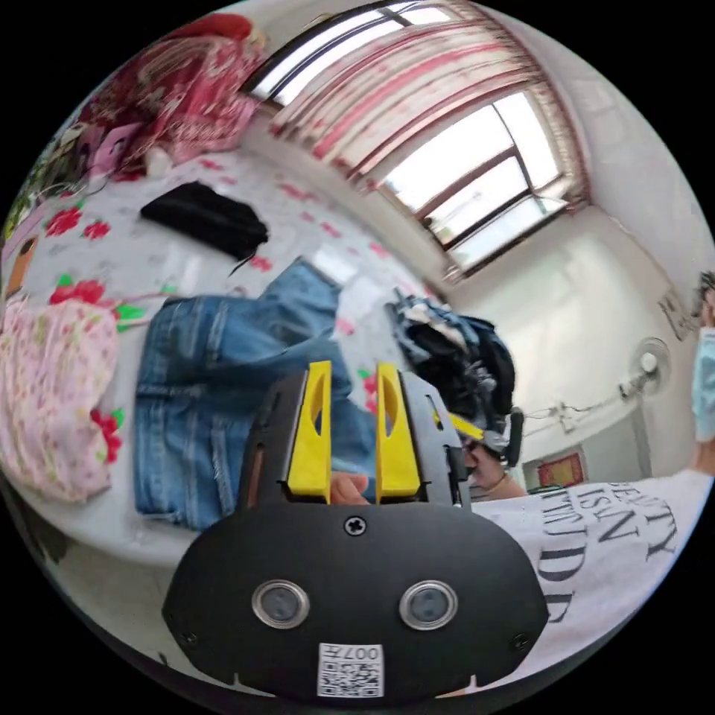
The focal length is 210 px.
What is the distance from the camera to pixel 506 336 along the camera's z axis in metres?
2.029

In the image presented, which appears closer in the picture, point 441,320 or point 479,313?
point 441,320

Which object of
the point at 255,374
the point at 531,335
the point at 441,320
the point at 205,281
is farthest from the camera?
the point at 531,335

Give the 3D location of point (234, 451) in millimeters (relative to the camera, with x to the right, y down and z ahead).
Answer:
(-181, 127, 256)

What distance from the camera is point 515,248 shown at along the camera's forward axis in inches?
76.58

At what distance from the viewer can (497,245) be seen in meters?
1.904

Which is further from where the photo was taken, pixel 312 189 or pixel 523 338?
pixel 523 338

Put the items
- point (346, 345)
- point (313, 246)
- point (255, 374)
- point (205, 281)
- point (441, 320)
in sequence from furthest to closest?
point (441, 320), point (313, 246), point (346, 345), point (205, 281), point (255, 374)

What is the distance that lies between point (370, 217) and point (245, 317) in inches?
75.17

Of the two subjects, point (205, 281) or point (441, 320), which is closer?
point (205, 281)

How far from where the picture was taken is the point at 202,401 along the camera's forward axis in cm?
26.9

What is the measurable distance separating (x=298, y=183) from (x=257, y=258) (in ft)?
4.475

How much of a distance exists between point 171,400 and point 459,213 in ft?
9.893

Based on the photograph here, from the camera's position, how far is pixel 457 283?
8.044 feet

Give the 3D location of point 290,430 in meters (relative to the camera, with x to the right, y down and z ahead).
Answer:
(-0.027, 0.026, 0.077)

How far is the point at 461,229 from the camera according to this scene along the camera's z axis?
2.174 m

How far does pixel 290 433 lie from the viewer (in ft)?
0.250

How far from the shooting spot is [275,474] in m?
0.062

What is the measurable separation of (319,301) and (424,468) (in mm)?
669

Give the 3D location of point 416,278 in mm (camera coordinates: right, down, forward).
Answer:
(649, -965, 2205)

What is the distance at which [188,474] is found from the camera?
19.1cm

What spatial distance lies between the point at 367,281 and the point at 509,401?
1005 millimetres

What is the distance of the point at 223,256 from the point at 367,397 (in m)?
0.601
